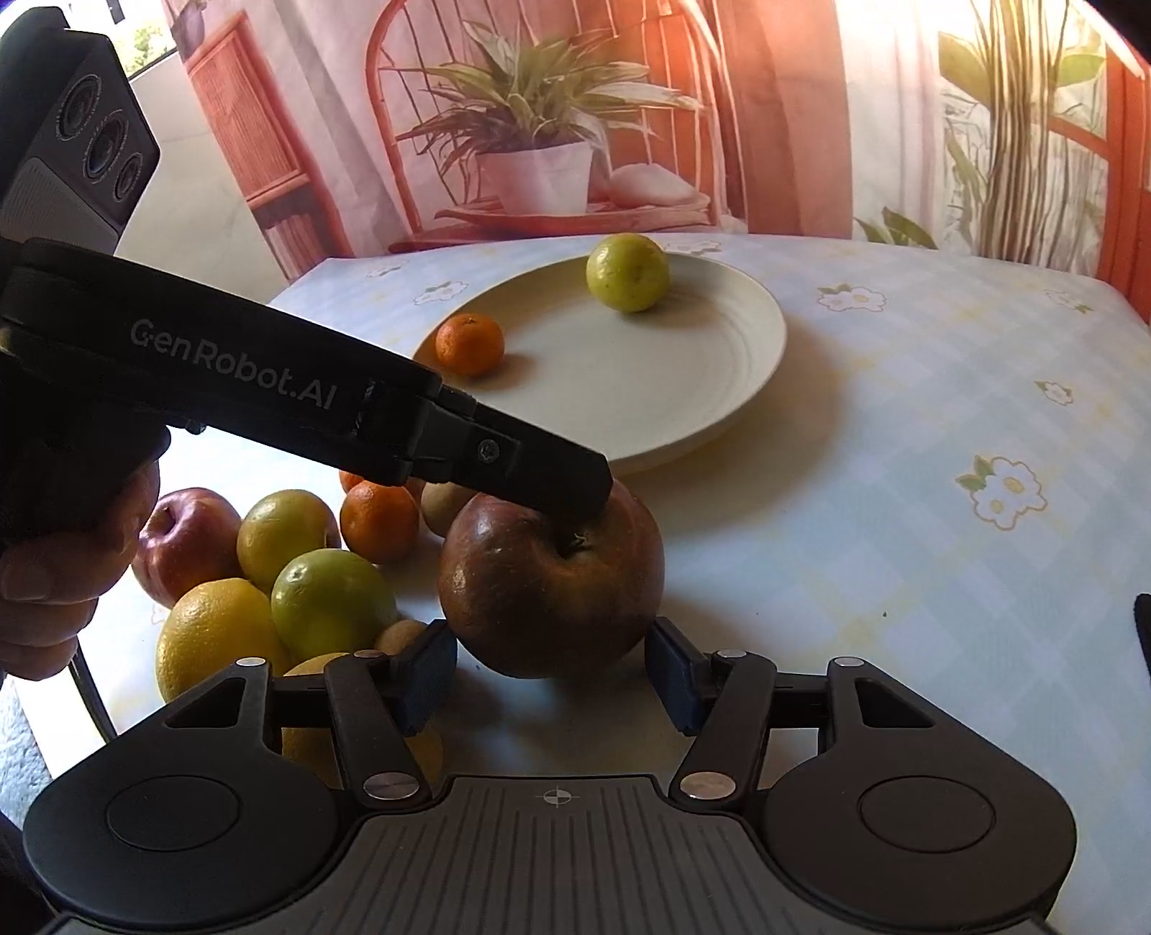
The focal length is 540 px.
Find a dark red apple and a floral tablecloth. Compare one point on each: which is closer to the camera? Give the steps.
Dark red apple: at (551, 590), depth ≈ 11.7 cm
Floral tablecloth: at (900, 504), depth ≈ 17.8 cm
Depths: 11.7 < 17.8
Answer: dark red apple
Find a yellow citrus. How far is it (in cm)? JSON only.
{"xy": [213, 641], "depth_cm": 15.6}
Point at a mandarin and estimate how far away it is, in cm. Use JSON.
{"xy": [380, 522], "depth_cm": 20.5}
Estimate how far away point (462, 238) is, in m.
0.618
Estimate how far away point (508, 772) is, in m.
0.153
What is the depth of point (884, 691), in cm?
7.3
